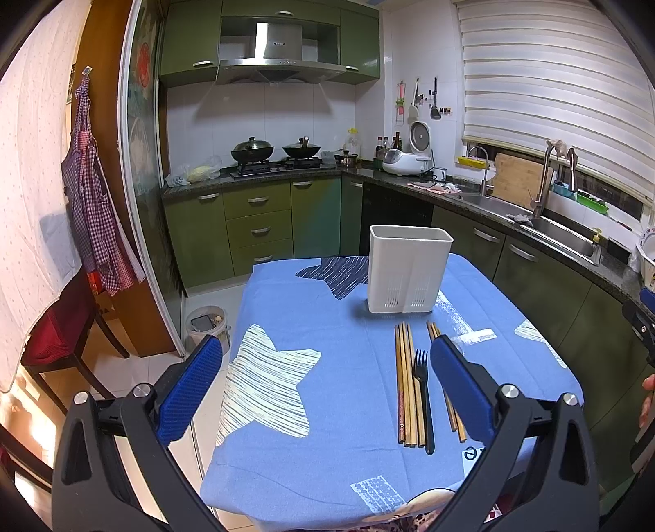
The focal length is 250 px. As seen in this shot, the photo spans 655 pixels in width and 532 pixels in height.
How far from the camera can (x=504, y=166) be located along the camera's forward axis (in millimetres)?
1126

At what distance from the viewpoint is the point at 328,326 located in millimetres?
447

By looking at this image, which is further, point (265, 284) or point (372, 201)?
point (372, 201)

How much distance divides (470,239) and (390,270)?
2.436ft

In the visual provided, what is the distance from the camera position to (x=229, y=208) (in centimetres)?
154.2

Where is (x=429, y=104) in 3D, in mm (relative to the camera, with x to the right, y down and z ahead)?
(773, -1213, 1461)

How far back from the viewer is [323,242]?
79.11 inches

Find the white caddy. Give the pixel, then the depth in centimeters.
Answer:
(409, 270), 42.4 centimeters

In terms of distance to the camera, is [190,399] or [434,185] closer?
[190,399]

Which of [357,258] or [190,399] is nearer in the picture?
[190,399]

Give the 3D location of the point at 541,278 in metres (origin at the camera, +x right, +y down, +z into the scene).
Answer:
(0.782, 0.039, 0.662)

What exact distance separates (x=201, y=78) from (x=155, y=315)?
1.708 metres

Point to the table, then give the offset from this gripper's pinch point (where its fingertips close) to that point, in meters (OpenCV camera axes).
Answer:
(311, 311), offset (-0.026, 0.050, 0.354)

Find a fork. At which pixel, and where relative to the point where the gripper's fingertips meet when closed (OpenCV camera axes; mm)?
(423, 393), offset (139, 143, 177)

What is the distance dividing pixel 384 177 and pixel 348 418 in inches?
57.87

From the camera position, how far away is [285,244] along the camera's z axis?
1.870 metres

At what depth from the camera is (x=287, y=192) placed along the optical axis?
1.674 meters

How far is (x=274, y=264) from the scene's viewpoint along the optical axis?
66.0cm

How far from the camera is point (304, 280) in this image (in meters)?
0.587

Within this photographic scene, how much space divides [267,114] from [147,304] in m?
1.739
